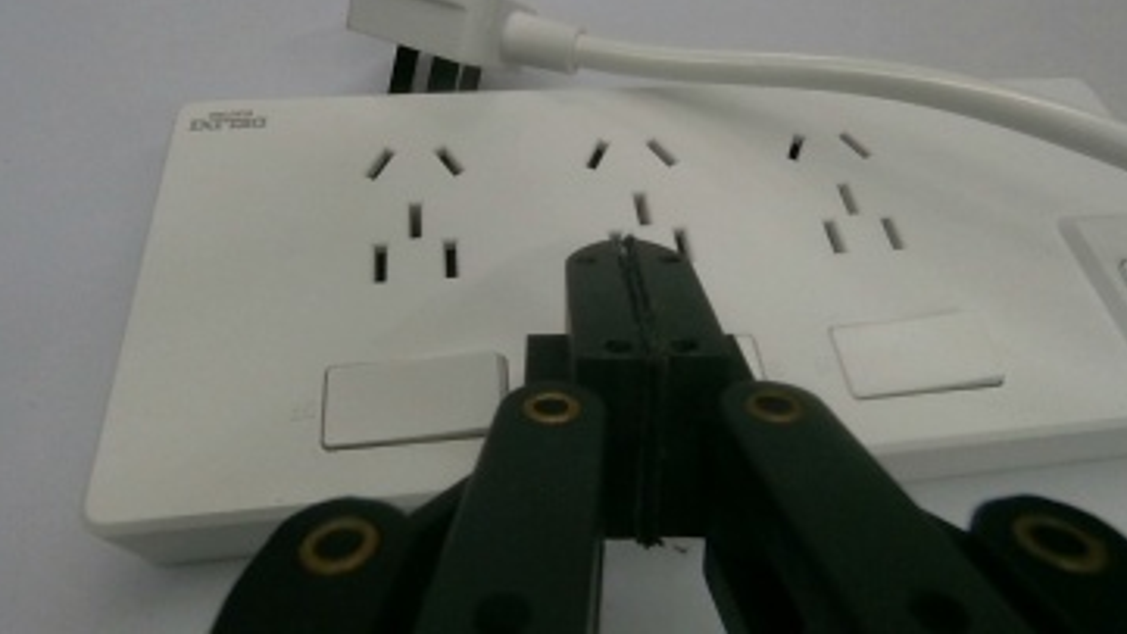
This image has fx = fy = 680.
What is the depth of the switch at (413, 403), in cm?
11.3
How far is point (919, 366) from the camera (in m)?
0.119
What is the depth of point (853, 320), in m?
0.124
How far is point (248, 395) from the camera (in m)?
0.109
